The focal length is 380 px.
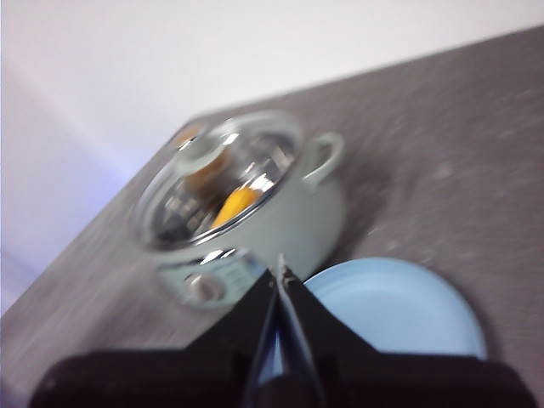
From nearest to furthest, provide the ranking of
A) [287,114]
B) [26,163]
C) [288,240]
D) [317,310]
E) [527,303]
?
[317,310] < [527,303] < [288,240] < [287,114] < [26,163]

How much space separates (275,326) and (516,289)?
298 millimetres

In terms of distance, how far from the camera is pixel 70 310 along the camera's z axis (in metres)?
0.65

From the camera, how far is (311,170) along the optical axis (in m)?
0.40

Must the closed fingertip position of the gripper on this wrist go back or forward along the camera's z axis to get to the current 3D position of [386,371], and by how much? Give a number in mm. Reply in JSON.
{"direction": "back", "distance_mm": 79}

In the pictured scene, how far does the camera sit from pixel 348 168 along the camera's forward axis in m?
0.57

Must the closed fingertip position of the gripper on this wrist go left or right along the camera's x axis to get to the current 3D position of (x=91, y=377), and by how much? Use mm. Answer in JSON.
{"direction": "left", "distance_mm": 25}

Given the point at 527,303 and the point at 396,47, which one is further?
the point at 396,47

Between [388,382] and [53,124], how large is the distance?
1316 mm

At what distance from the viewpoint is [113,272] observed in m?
0.68

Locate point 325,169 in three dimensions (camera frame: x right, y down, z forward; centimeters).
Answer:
(4.6, -3.3, 38.4)

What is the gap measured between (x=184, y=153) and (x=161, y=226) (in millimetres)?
101

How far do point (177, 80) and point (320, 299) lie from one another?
81.6cm

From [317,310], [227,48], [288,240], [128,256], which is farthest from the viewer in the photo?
[227,48]

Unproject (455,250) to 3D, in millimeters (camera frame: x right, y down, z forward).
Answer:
(177, 48, 386)

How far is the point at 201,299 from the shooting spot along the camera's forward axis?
396 millimetres

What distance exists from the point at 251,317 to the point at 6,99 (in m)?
1.29

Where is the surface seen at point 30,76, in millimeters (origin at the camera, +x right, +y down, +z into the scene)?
(-753, -382, 1163)

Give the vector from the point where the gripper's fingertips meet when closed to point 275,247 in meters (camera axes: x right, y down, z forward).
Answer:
(-0.003, 0.019, 0.251)

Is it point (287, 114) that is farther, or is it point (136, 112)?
point (136, 112)

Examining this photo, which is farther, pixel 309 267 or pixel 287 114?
pixel 287 114

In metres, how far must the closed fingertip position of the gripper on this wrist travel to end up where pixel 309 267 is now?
0.28

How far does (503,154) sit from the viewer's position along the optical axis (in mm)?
444

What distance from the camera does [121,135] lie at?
49.28 inches

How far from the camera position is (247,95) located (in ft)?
3.19

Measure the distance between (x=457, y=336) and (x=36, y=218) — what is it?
50.93 inches

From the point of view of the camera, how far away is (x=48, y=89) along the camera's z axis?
46.68 inches
